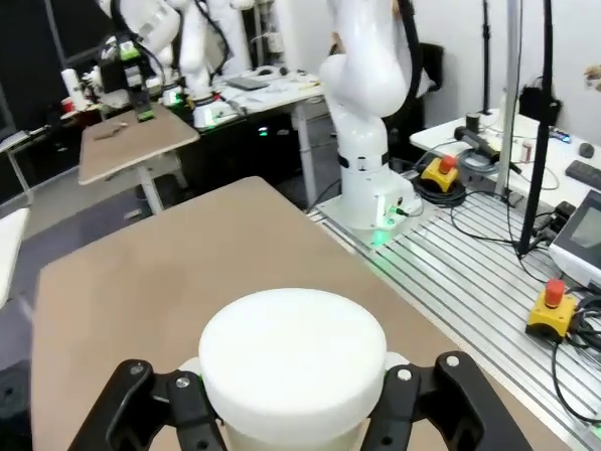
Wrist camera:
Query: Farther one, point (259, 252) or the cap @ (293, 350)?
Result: point (259, 252)
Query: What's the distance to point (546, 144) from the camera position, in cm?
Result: ~50.8 cm
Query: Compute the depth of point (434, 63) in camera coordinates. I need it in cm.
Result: ~234.2 cm
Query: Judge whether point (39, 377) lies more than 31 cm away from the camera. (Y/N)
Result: Y
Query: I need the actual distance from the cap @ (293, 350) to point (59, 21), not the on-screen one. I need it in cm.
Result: ~418.5 cm
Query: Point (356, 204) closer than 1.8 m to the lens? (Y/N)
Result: Y
